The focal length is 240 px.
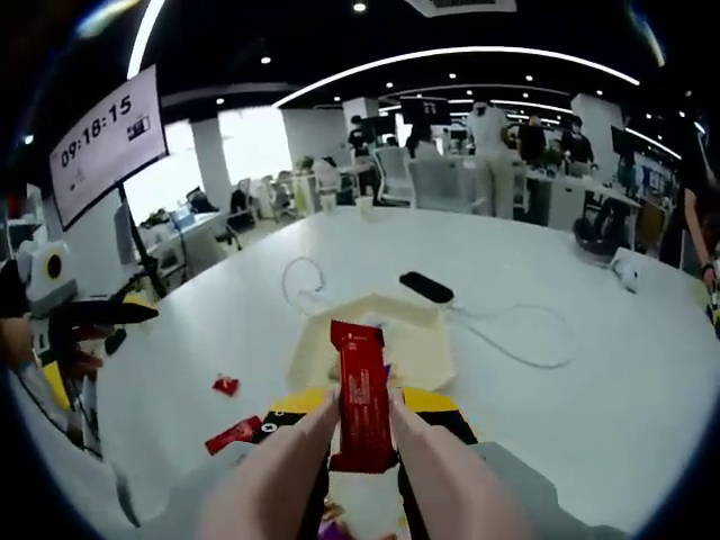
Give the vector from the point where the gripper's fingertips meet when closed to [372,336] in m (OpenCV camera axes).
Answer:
(-0.006, -0.019, 0.017)

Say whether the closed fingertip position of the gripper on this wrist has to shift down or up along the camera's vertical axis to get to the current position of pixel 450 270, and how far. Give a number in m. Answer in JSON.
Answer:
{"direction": "up", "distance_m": 0.071}

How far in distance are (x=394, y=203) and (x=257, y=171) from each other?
3.953 meters

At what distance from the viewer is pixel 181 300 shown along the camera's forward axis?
53.2 cm

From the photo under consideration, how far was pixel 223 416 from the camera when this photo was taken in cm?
23.8

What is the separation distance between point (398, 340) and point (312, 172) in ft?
13.225

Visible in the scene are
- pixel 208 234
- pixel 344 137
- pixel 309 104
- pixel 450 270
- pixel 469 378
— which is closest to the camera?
pixel 469 378

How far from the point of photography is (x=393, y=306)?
36.7cm

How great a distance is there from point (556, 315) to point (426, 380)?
0.870 feet

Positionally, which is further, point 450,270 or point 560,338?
point 450,270

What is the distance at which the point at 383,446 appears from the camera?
0.094 meters

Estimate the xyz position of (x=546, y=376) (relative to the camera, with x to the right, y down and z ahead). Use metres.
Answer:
(0.237, 0.129, 0.224)

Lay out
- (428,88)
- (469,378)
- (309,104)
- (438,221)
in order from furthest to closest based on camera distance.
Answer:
(309,104) → (428,88) → (438,221) → (469,378)

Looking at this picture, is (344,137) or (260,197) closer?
(260,197)

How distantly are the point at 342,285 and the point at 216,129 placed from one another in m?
5.245

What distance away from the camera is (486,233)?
0.631 m

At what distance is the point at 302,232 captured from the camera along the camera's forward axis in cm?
84.4

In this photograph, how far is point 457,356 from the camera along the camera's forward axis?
29.3 centimetres

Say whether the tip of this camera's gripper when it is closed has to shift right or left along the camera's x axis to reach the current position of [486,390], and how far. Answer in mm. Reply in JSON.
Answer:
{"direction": "right", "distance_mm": 135}

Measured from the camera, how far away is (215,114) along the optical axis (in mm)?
3330

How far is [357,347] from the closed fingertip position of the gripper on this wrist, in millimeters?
23

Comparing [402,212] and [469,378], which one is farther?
[402,212]

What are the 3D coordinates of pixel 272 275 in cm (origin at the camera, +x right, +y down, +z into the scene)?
(-23.3, -0.7, 57.8)

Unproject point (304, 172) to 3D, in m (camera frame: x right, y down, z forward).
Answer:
(-1.072, -1.884, 3.875)

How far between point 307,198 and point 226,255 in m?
2.188

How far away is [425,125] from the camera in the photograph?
2.012m

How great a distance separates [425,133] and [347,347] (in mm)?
2443
